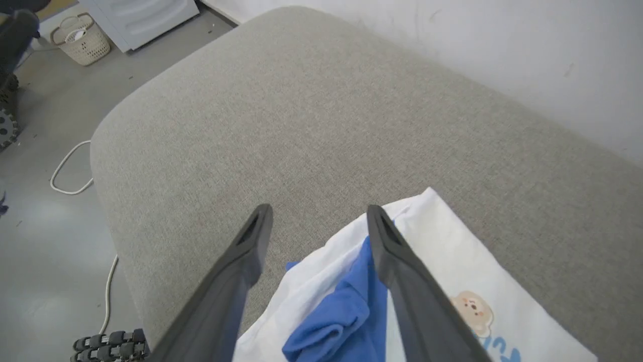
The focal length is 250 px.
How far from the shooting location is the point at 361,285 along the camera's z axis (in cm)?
17.2

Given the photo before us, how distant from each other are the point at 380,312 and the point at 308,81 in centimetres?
29.6

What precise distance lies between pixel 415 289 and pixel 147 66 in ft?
5.78

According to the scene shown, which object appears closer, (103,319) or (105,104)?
(103,319)

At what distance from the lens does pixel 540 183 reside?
221 mm

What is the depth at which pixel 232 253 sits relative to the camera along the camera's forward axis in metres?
0.08

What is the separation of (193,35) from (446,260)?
5.839 ft

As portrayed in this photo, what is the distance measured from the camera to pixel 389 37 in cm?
51.2

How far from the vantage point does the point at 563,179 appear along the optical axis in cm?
22.1

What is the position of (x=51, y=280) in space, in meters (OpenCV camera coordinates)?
(-0.866, 0.325, 0.754)

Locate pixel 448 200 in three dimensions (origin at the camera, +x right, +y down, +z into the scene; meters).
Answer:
(0.115, 0.019, 0.222)

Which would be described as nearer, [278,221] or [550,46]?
[278,221]

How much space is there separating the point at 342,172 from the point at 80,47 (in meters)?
2.01

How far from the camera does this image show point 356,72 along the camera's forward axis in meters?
0.35

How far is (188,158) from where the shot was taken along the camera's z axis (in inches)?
12.38

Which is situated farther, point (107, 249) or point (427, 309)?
point (107, 249)

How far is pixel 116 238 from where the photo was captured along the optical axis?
0.931 ft
